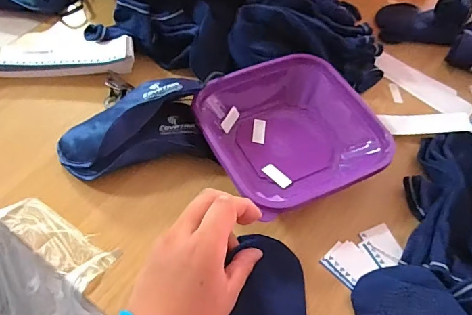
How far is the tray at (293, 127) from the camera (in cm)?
46.6
